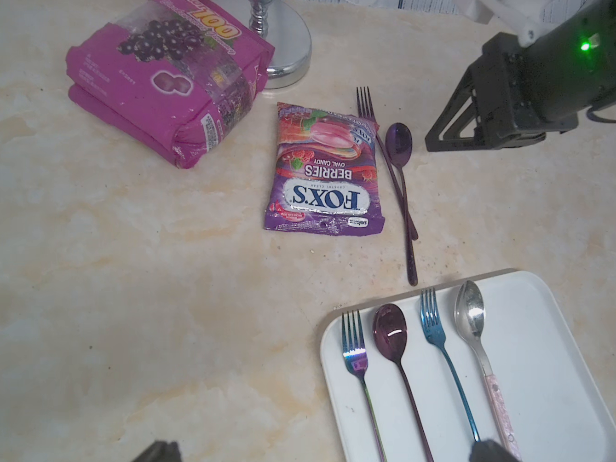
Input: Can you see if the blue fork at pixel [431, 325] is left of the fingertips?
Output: nope
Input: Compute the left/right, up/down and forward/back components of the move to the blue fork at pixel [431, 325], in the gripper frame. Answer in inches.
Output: Shift 5.0 inches to the right, 4.4 inches down and 8.0 inches forward.
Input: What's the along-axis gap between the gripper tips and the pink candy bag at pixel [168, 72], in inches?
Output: It's 10.6 inches.
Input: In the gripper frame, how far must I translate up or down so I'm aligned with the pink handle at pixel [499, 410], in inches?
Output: Go 6.9 inches down.
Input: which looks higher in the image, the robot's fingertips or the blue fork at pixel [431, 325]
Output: In the image, the blue fork at pixel [431, 325] appears higher than the robot's fingertips.
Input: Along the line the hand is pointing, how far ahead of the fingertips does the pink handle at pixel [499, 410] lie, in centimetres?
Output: 15.6 centimetres more.
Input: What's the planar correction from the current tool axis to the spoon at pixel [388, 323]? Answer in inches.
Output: The in-plane displacement from the gripper axis to the spoon at pixel [388, 323] amounts to 3.0 inches to the right and 3.7 inches down.
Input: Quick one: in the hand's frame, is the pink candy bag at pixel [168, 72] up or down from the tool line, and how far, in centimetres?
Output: You'd move 11.0 centimetres up.
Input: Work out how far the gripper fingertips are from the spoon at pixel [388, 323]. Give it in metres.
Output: 0.219 metres away.
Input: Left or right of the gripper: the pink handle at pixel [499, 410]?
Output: That's right.
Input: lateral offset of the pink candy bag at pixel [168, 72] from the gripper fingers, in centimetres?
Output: It comes to 13.3 centimetres to the left.
